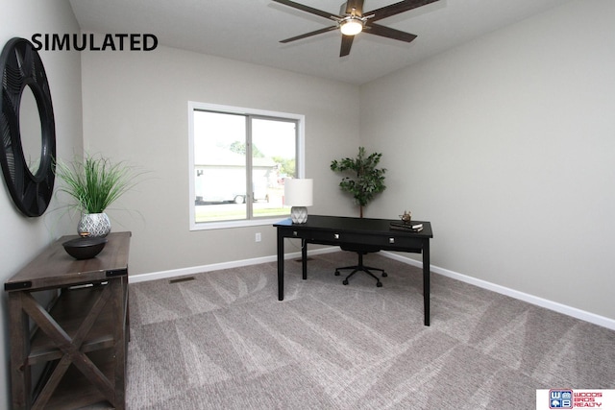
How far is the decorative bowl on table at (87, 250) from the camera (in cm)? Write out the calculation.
Endpoints: (62, 244), (106, 243)
Physical size ~ 23.7 cm
Size in pixels = sqrt((106 - 62)**2 + (244 - 243)**2) = 44 px
Focal length ~ 290 px
Distance = focal length * physical size / size in pixels = 290 * 23.7 / 44 = 156.2 cm
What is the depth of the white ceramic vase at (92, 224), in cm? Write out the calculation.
Endpoints: (77, 226), (111, 226)
Physical size ~ 21.1 cm
Size in pixels = 111 - 77 = 34 px
Distance = focal length * physical size / size in pixels = 290 * 21.1 / 34 = 180.0 cm
